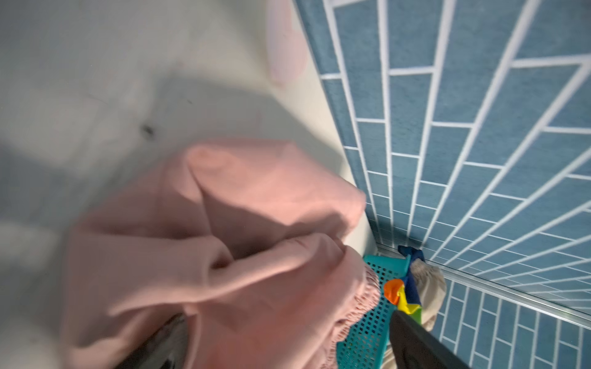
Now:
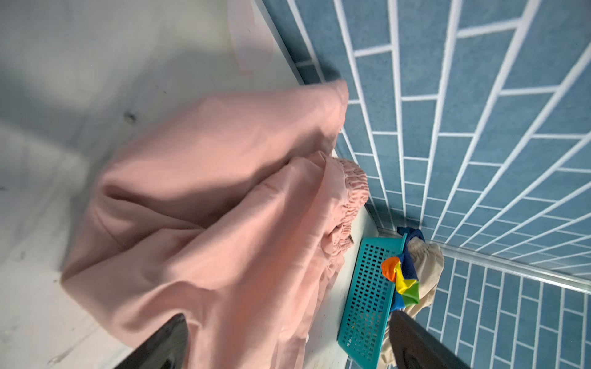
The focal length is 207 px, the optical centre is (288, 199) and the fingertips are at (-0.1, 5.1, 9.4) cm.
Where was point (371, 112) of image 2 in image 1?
[394, 133]
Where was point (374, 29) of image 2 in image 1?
[418, 49]
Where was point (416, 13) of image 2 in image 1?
[470, 37]
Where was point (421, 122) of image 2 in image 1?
[448, 149]
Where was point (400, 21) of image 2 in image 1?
[449, 44]
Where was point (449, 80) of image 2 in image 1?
[490, 110]
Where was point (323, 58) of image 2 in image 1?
[353, 73]
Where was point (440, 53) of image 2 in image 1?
[488, 81]
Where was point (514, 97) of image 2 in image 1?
[558, 135]
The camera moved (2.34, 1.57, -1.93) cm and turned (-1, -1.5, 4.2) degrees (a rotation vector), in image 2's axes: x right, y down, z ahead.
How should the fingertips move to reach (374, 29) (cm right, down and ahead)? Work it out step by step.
Match in image 1: (418, 49)
Lens distortion: small
Without the rotation = (418, 49) rotated by (1, 1.5, -4.2) degrees = (416, 31)
Parallax in x = 416 - 374 = 42 px
Pixels from centre = 416 - 288 = 128 px
Depth = (focal length * move right - pixels from centre * move ahead) / parallax = (207 * 2.34 - 128 * (-1.93)) / 42 = (484.38 - (-247.04)) / 42 = 731.42 / 42 = 17.4 cm
Right of the camera ≈ 7.2 cm
Down from the camera ≈ -13.4 cm
Offset = (right, down, depth) - fingertips = (7.2, -13.4, 17.4) - (-0.1, 5.1, 9.4) = (7.3, -18.5, 8.0) cm
Would closing now pinch that exact spot? no
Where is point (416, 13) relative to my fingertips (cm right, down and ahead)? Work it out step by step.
Match in image 1: (470, 37)
Lens distortion: small
Without the rotation = (470, 37) rotated by (1, 1.5, -4.2) degrees = (470, 14)
Parallax in x = 470 - 416 = 54 px
Pixels from centre = 470 - 288 = 182 px
Depth = (focal length * move right - pixels from centre * move ahead) / parallax = (207 * 2.34 - 182 * (-1.93)) / 54 = (484.38 - (-351.26)) / 54 = 835.64 / 54 = 15.5 cm
Right of the camera ≈ 9.6 cm
Down from the camera ≈ -13.0 cm
Offset = (right, down, depth) - fingertips = (9.6, -13.0, 15.5) - (-0.1, 5.1, 9.4) = (9.7, -18.1, 6.1) cm
Would closing now pinch that exact spot? no
